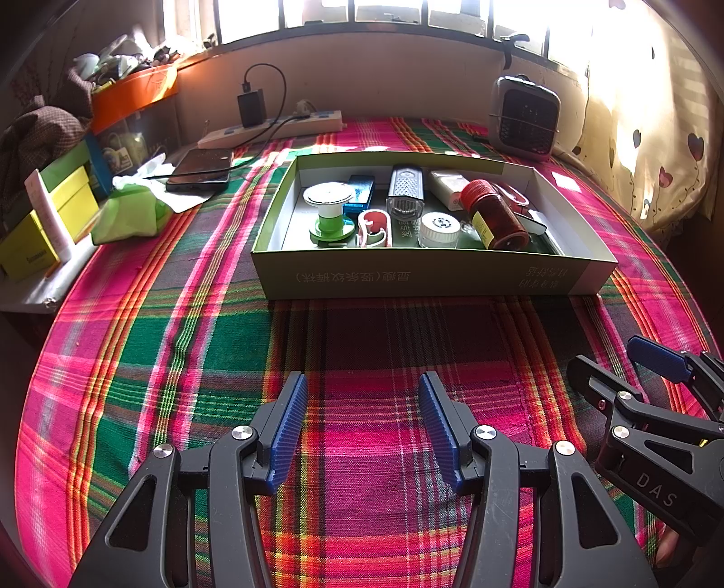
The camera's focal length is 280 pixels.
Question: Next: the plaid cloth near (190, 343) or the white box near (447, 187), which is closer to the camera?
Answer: plaid cloth

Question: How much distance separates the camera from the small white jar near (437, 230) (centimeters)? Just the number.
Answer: 16.7

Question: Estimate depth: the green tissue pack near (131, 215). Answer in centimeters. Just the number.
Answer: 19.1

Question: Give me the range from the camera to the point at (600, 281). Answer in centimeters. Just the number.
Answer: 14.8

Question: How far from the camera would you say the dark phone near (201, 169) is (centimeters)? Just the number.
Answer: 26.6

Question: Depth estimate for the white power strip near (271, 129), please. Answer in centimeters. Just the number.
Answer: 37.1

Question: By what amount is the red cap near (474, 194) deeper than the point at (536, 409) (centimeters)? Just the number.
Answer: 6.3

